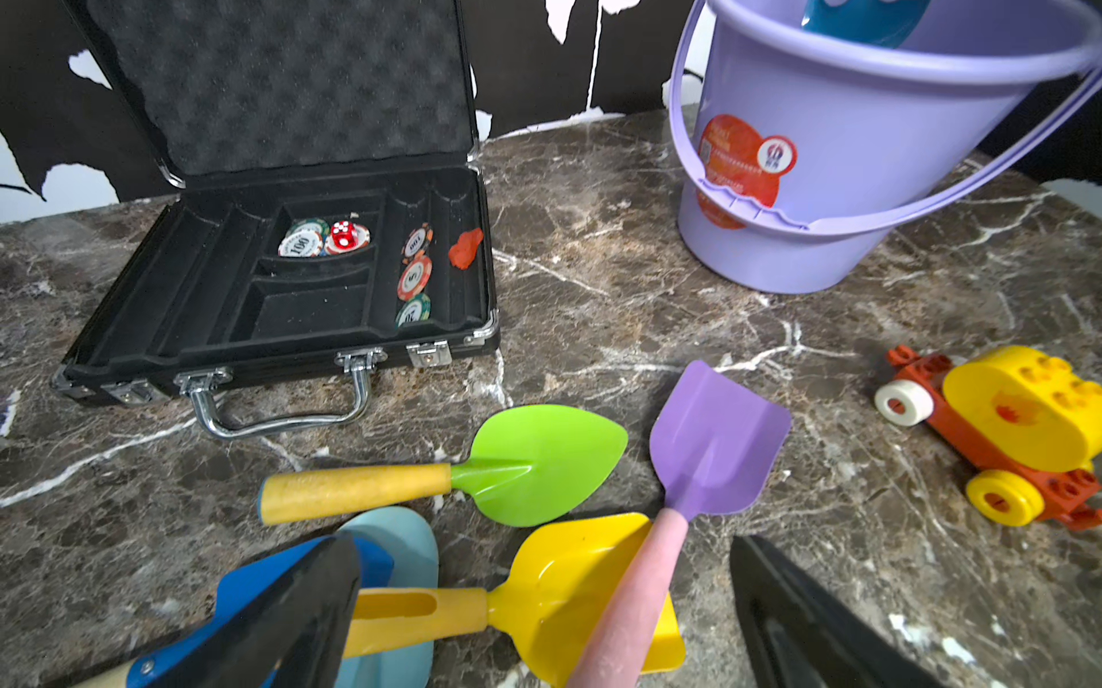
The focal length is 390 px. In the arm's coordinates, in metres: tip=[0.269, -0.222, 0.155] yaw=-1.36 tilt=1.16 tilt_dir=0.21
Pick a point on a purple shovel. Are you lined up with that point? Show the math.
Purple shovel: at (715, 440)
Spot straight below the gripper: (537, 615)
Gap right in the picture ≈ 0.118 m
Gap up in the picture ≈ 0.090 m
Picture right, in the arm's axes = (cos(yaw), sin(yaw)) = (cos(-1.36), sin(-1.36)) = (0.209, -0.978)
Picture up, in the arm's axes = (-sin(yaw), cos(yaw)) = (0.978, 0.209)
Move = gap right × picture right + gap up × picture up = 0.118 × (0.209, -0.978) + 0.090 × (0.978, 0.209) = (0.113, -0.097) m
New position = tip + move = (0.269, -0.222) + (0.113, -0.097) = (0.382, -0.319) m
Length of the move = √(0.113² + (-0.097)²) = 0.149 m
Lined up (within 0.02 m)? 0.149 ≥ 0.02, so no
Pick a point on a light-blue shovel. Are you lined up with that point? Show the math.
Light-blue shovel: at (411, 536)
Spot straight below the gripper: (537, 615)
Gap right in the picture ≈ -0.073 m
Gap up in the picture ≈ 0.034 m
Picture right, in the arm's axes = (cos(yaw), sin(yaw)) = (cos(-1.36), sin(-1.36)) = (0.209, -0.978)
Picture up, in the arm's axes = (-sin(yaw), cos(yaw)) = (0.978, 0.209)
Move = gap right × picture right + gap up × picture up = -0.073 × (0.209, -0.978) + 0.034 × (0.978, 0.209) = (0.018, 0.079) m
New position = tip + move = (0.269, -0.222) + (0.018, 0.079) = (0.287, -0.143) m
Length of the move = √(0.018² + 0.079²) = 0.081 m
Lined up (within 0.02 m)? 0.081 ≥ 0.02, so no
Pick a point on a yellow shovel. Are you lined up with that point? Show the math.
Yellow shovel: at (573, 583)
Spot straight below the gripper: (537, 615)
Gap right in the picture ≈ 0.019 m
Gap up in the picture ≈ 0.014 m
Picture right, in the arm's axes = (cos(yaw), sin(yaw)) = (cos(-1.36), sin(-1.36)) = (0.209, -0.978)
Picture up, in the arm's axes = (-sin(yaw), cos(yaw)) = (0.978, 0.209)
Move = gap right × picture right + gap up × picture up = 0.019 × (0.209, -0.978) + 0.014 × (0.978, 0.209) = (0.018, -0.016) m
New position = tip + move = (0.269, -0.222) + (0.018, -0.016) = (0.287, -0.238) m
Length of the move = √(0.018² + (-0.016)²) = 0.024 m
Lined up (within 0.02 m)? 0.024 ≥ 0.02, so no
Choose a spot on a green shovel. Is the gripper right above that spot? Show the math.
Green shovel: at (537, 465)
Spot straight below the gripper: (537, 615)
Gap right in the picture ≈ -0.001 m
Gap up in the picture ≈ 0.077 m
Picture right, in the arm's axes = (cos(yaw), sin(yaw)) = (cos(-1.36), sin(-1.36)) = (0.209, -0.978)
Picture up, in the arm's axes = (-sin(yaw), cos(yaw)) = (0.978, 0.209)
Move = gap right × picture right + gap up × picture up = -0.001 × (0.209, -0.978) + 0.077 × (0.978, 0.209) = (0.075, 0.017) m
New position = tip + move = (0.269, -0.222) + (0.075, 0.017) = (0.344, -0.205) m
Length of the move = √(0.075² + 0.017²) = 0.077 m
Lined up (within 0.02 m)? 0.077 ≥ 0.02, so no
